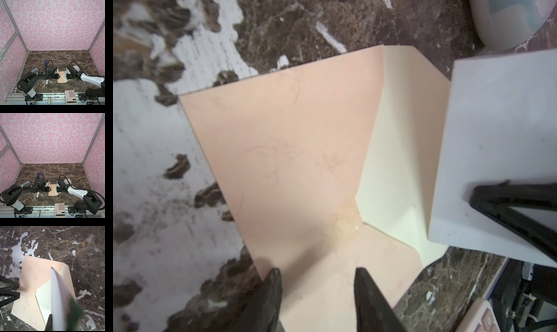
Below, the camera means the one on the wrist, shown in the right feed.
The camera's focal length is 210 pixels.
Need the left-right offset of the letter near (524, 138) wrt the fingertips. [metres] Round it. right by 0.10
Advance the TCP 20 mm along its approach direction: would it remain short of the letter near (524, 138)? Yes.
